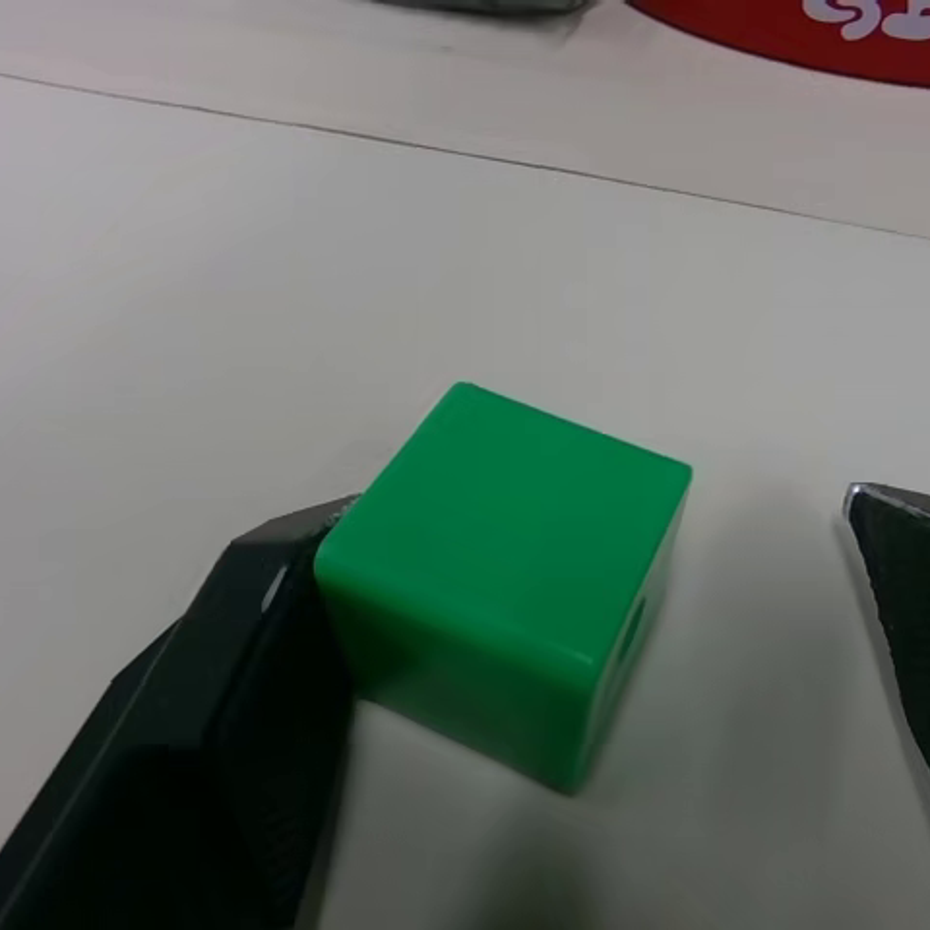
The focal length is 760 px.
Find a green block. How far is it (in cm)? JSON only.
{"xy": [491, 580], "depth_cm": 7.1}
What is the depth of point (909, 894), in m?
0.078
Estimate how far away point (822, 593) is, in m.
0.101
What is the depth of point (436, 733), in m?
0.088
